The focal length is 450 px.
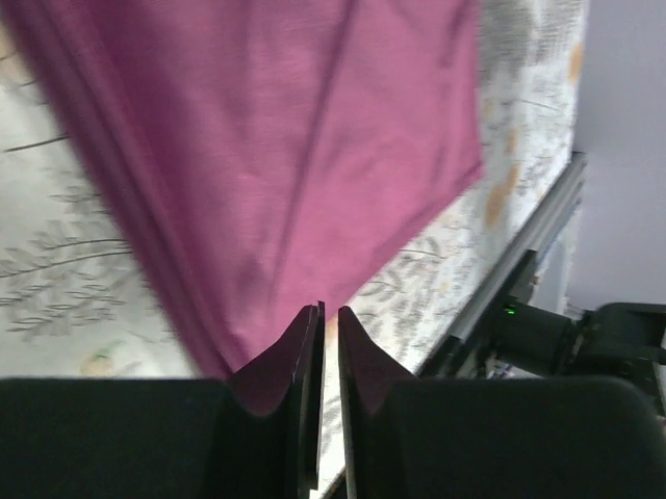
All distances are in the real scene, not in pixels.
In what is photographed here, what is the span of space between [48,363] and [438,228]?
243 mm

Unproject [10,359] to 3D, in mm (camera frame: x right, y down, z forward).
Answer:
(-87, 30, 120)

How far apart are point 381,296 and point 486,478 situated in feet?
0.79

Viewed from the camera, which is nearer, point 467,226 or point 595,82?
point 467,226

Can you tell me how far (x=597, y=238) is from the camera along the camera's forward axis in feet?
2.19

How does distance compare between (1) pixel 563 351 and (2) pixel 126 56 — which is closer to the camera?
(2) pixel 126 56

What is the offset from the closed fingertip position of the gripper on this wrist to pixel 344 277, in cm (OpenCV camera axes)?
(0.8, -0.6, 8.5)

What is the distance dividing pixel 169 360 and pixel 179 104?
0.290ft

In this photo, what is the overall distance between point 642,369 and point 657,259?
373 millimetres

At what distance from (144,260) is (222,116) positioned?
5.5cm

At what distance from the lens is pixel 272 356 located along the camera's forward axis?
0.10 metres

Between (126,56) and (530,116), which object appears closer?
(126,56)

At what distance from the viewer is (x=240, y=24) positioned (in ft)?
0.50

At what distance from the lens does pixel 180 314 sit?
0.16 m

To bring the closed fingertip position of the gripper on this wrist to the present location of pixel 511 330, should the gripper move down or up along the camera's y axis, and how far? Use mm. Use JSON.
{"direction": "down", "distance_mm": 56}

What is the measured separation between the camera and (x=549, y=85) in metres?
0.42

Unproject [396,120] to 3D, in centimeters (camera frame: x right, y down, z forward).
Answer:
(3.4, -6.9, 23.7)

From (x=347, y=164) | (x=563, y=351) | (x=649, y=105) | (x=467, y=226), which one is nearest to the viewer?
(x=347, y=164)

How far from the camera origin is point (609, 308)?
0.40 metres

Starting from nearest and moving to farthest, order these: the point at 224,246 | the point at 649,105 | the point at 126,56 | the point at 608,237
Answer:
the point at 126,56
the point at 224,246
the point at 649,105
the point at 608,237

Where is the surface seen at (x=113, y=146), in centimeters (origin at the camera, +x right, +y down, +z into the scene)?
(-5.9, -2.8, 12.1)

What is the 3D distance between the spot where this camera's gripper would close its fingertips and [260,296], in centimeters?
5.0

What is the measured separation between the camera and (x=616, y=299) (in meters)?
0.70

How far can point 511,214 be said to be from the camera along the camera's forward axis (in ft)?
1.40

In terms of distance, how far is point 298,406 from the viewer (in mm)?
91

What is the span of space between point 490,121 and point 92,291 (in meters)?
0.30

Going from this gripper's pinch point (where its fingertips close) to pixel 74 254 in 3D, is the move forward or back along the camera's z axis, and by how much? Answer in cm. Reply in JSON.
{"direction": "back", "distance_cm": 2.2}
